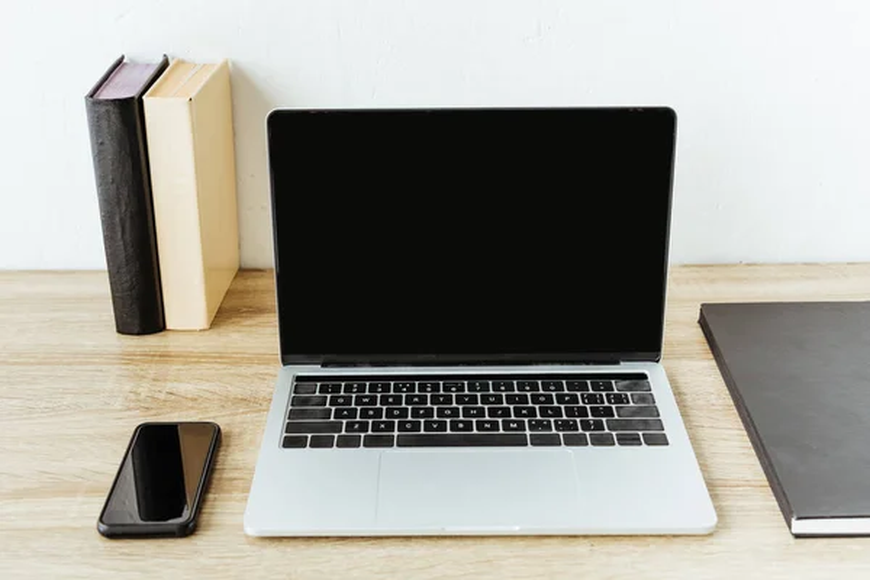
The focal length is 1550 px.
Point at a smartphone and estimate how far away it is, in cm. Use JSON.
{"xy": [161, 480], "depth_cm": 105.6}
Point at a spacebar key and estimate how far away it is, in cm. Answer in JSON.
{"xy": [463, 440], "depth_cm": 108.9}
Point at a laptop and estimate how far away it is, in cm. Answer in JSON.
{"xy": [474, 325], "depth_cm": 116.8}
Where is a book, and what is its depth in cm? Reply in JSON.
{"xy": [125, 192], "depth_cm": 118.5}
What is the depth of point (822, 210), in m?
1.353
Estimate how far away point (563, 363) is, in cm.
117.2
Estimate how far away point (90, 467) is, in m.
1.077
